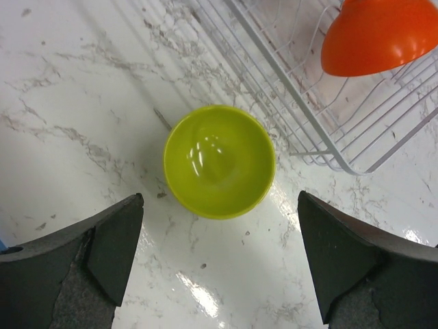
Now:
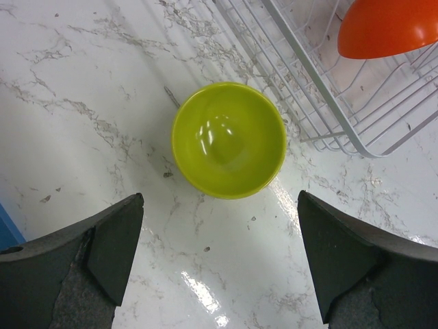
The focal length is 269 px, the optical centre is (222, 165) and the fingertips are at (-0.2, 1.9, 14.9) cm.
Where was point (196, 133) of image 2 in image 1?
[186, 154]
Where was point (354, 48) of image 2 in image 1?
[337, 67]
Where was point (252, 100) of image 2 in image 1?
[240, 120]
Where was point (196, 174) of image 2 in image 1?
[189, 194]
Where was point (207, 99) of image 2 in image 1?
[196, 121]
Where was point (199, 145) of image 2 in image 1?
[190, 165]
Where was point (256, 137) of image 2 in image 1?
[246, 155]
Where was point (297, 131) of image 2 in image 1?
[286, 145]
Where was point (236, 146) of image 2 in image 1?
[227, 165]
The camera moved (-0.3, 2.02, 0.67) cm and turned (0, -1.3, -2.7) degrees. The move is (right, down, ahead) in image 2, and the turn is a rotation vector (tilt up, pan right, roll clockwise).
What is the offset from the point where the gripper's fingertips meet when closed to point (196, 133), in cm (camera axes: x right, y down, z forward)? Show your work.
Same point in image 1: (186, 154)
Lens distortion: small
Without the rotation = (186, 154) rotated by (0, 1.3, 2.7) degrees = (193, 152)
Parallax in y = 152 - 133 = 19 px
Pixels from centre = 152 - 165 = -13 px
Depth = (focal length * move down - pixels from centre * move ahead) / parallax = (269 * 2.02 - (-13) * 0.67) / 19 = (543.38 - (-8.71)) / 19 = 552.09 / 19 = 29.1 cm
Right of the camera = (x - centre x) * depth / focal length = (196 - 222) * 29.1 / 269 = -2.8 cm
Down from the camera = (y - centre y) * depth / focal length = (133 - 165) * 29.1 / 269 = -3.5 cm
From the fingertips = (right, down, depth) - fingertips = (-2.8, -3.5, 29.1) - (-0.2, 1.9, 14.9) = (-2.6, -5.4, 14.2) cm
Between the fingers? no
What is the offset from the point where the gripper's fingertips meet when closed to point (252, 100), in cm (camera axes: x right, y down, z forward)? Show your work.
Same point in image 1: (240, 120)
Lens distortion: small
Without the rotation = (240, 120) rotated by (0, 1.3, 2.7) degrees = (248, 121)
Parallax in y = 121 - 100 = 21 px
Pixels from centre = 121 - 165 = -44 px
Depth = (focal length * move down - pixels from centre * move ahead) / parallax = (269 * 2.02 - (-44) * 0.67) / 21 = (543.38 - (-29.48)) / 21 = 572.86 / 21 = 27.3 cm
Right of the camera = (x - centre x) * depth / focal length = (252 - 222) * 27.3 / 269 = 3.0 cm
Down from the camera = (y - centre y) * depth / focal length = (100 - 165) * 27.3 / 269 = -6.6 cm
From the fingertips = (right, down, depth) - fingertips = (3.0, -6.6, 27.3) - (-0.2, 1.9, 14.9) = (3.2, -8.5, 12.4) cm
Between the fingers? no
